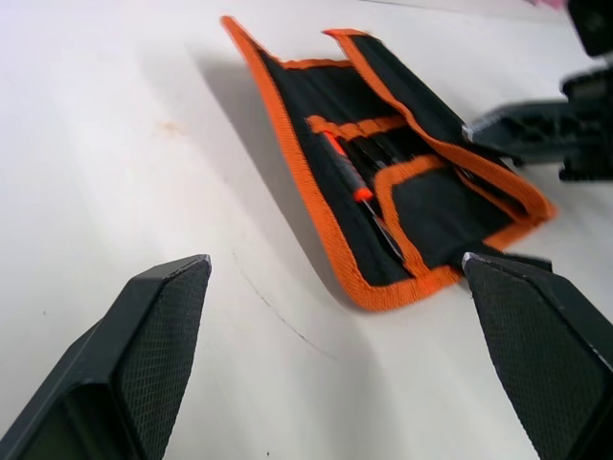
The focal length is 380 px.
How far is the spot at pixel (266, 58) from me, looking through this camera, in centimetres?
19.3
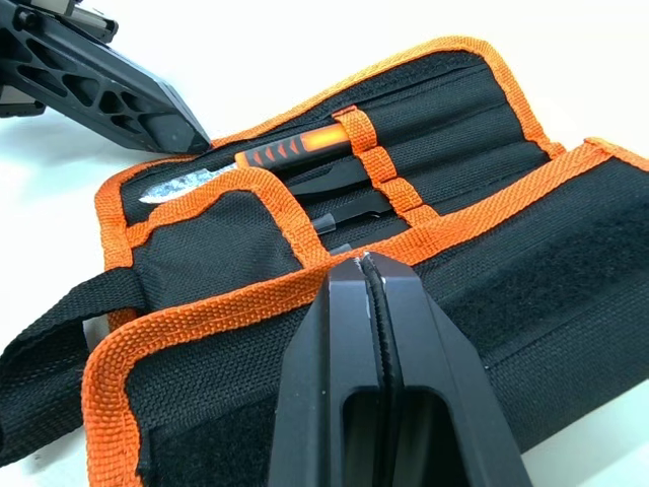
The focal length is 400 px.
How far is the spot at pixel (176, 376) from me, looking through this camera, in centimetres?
9.8
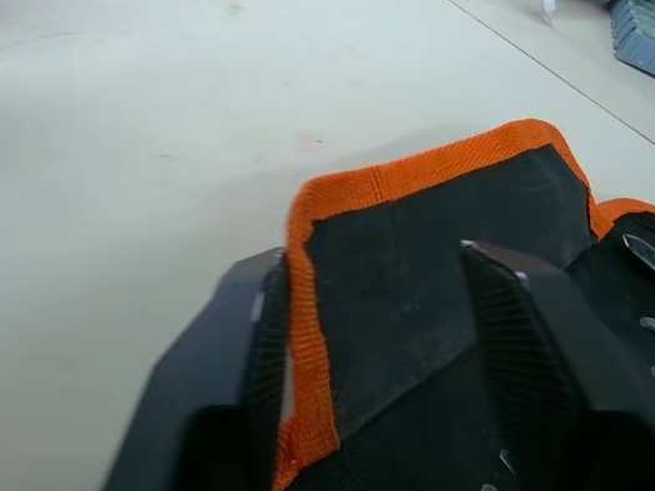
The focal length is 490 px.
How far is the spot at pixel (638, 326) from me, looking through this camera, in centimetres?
14.3
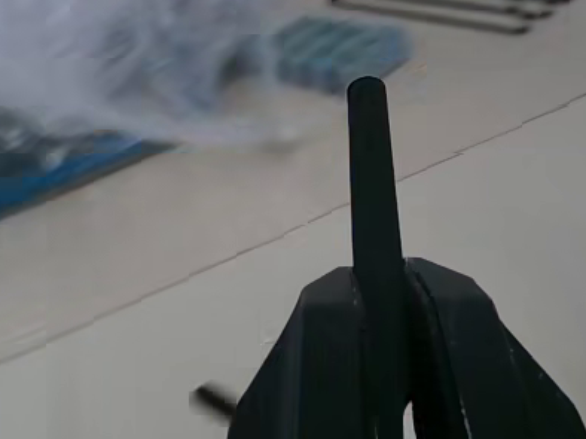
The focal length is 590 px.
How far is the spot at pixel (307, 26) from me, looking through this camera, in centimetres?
44.4
